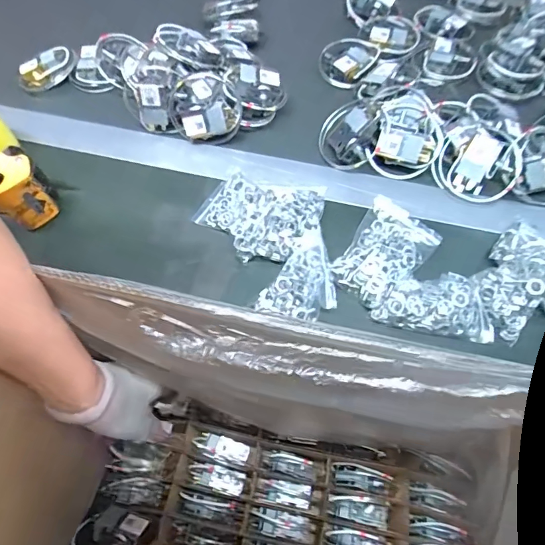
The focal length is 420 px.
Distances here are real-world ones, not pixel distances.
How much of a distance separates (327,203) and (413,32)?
1.050ft

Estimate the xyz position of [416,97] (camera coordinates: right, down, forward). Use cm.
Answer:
(17.0, -20.8, 50.4)

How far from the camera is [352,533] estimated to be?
463 millimetres

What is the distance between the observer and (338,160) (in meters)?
0.49

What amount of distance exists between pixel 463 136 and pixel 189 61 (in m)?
0.33

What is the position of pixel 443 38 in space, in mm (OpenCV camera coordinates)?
(233, -319, 580)

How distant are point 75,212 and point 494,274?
1.433ft

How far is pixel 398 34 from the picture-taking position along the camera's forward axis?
1.916 ft

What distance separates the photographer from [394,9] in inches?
24.71

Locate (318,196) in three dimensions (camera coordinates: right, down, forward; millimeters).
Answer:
(50, -82, 458)

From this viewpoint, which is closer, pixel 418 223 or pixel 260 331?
pixel 260 331

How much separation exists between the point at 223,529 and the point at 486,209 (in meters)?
0.45

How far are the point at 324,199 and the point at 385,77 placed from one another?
0.20 meters

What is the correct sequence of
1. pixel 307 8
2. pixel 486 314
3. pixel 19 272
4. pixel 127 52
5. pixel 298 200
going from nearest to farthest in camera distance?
pixel 19 272, pixel 486 314, pixel 298 200, pixel 127 52, pixel 307 8

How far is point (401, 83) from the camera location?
0.52 meters

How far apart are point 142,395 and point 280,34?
55.4 cm

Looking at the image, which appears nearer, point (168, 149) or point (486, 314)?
point (486, 314)

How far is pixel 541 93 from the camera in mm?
546

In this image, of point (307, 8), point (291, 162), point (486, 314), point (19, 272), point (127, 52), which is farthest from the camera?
point (307, 8)

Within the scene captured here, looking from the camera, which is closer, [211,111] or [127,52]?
[211,111]

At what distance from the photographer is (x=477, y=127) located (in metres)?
0.47

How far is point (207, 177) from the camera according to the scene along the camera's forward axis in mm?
482

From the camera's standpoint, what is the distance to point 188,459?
1.626ft
